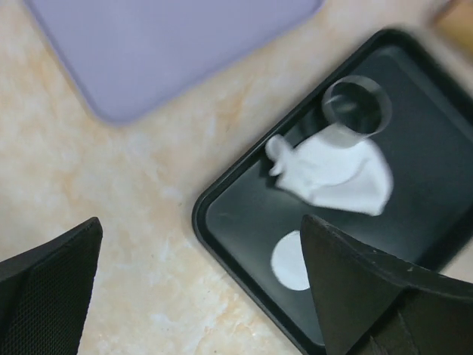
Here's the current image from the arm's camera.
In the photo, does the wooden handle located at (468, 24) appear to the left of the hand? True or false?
False
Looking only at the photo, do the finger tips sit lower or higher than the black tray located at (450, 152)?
Lower
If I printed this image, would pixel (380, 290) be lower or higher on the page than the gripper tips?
Lower
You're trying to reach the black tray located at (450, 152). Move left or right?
Right
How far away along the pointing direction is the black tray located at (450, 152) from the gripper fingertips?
Approximately 19.5 centimetres
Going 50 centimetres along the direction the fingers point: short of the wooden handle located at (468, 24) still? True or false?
False
